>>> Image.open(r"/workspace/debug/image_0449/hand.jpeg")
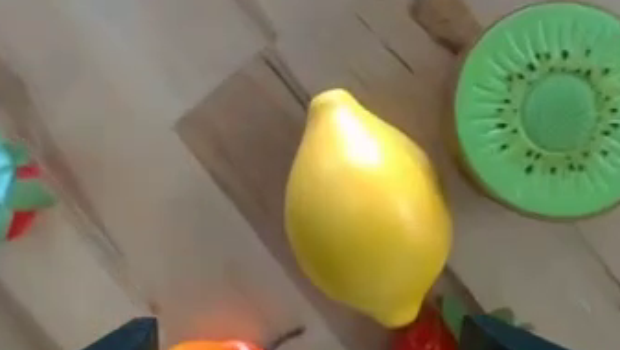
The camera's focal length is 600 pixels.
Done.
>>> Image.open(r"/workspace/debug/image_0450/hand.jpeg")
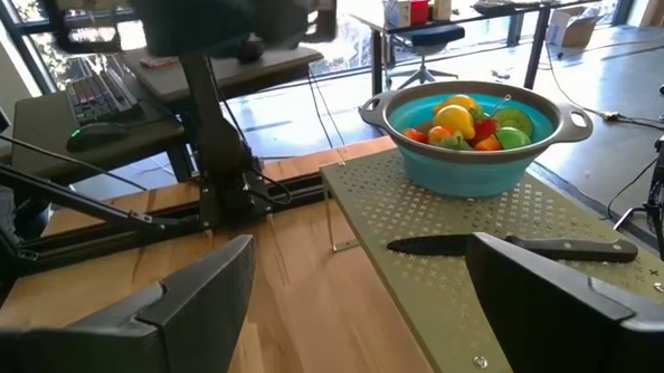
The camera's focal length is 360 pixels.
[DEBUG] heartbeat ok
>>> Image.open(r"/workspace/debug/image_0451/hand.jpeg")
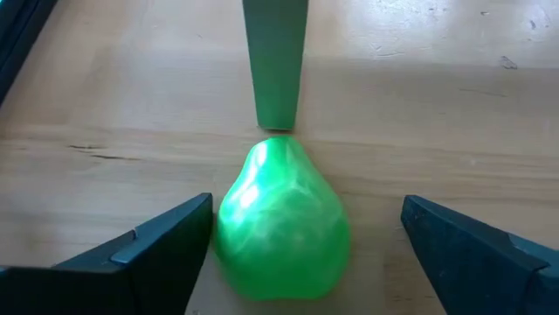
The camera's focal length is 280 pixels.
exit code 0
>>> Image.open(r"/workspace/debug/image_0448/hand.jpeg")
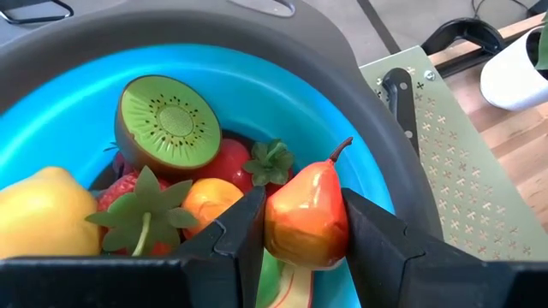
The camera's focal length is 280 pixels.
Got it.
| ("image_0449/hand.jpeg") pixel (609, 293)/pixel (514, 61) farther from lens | pixel (609, 293) |
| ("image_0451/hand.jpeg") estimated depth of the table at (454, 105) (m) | 0.11 |
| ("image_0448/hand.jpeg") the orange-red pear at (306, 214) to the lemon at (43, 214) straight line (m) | 0.09 |
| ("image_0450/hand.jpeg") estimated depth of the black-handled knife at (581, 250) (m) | 0.32 |
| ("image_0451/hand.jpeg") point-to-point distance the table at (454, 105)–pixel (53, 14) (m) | 0.19 |
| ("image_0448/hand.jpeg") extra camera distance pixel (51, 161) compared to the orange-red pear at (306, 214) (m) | 0.05 |
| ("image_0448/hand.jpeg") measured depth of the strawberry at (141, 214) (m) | 0.11 |
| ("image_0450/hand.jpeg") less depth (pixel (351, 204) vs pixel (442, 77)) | pixel (351, 204) |
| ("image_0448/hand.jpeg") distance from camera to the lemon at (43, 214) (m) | 0.10 |
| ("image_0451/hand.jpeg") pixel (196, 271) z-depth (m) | 0.09 |
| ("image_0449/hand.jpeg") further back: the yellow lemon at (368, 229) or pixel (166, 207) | pixel (166, 207) |
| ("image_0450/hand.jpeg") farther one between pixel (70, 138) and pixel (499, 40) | pixel (499, 40) |
